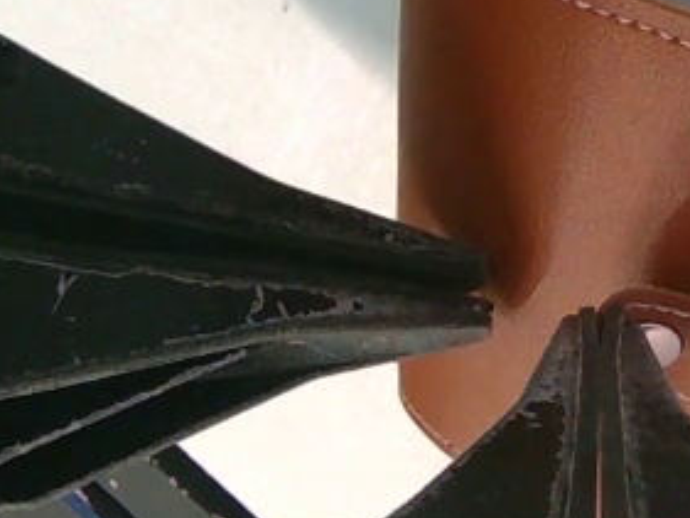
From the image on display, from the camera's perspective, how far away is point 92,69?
252 mm

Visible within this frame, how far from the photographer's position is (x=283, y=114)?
21.9 cm

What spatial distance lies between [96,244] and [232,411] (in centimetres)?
5.0

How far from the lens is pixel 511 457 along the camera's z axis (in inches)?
3.67

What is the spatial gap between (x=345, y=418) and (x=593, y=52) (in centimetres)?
15.0

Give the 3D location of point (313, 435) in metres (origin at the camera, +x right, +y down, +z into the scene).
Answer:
(-0.007, 0.044, 0.279)

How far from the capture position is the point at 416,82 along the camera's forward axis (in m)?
0.166

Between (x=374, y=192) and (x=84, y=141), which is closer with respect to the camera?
(x=84, y=141)

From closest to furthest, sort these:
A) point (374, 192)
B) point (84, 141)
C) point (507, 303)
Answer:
point (84, 141) → point (507, 303) → point (374, 192)

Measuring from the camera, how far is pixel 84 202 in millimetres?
132

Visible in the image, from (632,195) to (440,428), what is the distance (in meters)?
0.074

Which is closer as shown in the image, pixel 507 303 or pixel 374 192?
pixel 507 303

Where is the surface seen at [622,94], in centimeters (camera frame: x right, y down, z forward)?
(3.6, -2.2, 13.5)

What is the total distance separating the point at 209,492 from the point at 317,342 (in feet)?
0.613

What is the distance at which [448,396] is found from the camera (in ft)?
0.639

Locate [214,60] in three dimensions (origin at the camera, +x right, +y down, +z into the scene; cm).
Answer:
(-2.5, -4.0, 22.3)

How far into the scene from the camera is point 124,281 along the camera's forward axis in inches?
5.25

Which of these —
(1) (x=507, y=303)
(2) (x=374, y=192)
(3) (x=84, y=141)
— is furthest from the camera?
(2) (x=374, y=192)

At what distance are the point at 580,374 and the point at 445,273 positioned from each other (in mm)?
50

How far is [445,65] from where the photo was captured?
157mm

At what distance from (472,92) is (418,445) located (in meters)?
0.119

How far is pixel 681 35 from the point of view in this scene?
0.410 feet
